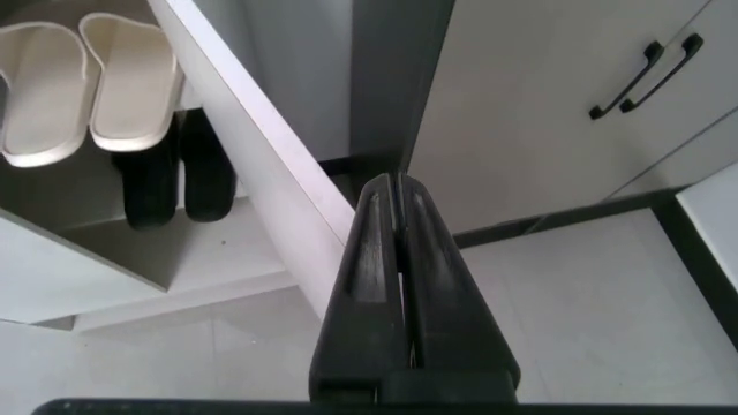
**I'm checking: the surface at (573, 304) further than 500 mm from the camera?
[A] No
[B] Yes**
B

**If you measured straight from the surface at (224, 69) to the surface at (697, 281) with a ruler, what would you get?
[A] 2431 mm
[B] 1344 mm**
B

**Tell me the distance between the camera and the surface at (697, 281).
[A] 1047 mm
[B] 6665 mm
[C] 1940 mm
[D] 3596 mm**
A

